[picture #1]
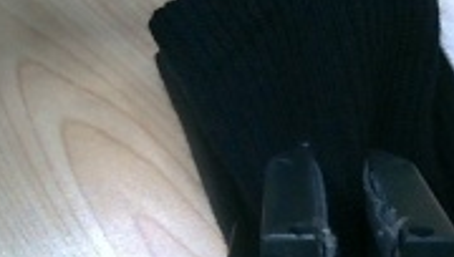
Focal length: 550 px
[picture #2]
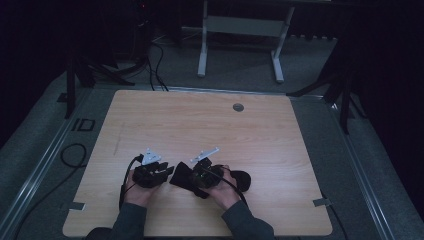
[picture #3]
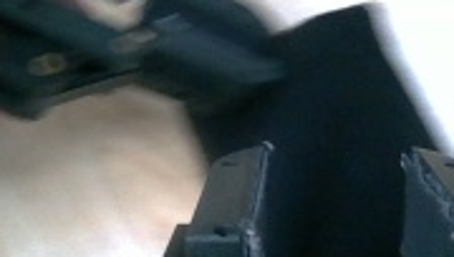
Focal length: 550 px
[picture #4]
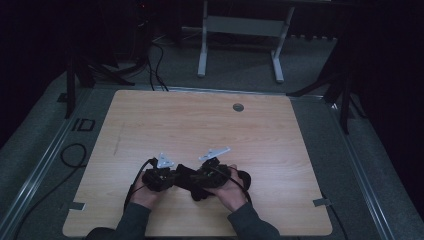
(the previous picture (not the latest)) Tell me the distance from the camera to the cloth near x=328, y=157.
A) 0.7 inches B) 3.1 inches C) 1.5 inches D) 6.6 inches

D)

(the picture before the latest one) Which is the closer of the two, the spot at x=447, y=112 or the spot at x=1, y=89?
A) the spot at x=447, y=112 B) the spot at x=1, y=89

B)

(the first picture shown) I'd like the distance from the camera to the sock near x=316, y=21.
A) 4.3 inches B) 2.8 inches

A)

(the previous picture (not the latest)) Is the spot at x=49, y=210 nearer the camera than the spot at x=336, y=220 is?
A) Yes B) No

B)

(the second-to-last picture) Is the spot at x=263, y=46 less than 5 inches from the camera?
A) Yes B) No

B)

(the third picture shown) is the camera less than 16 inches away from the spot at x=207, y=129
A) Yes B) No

A)

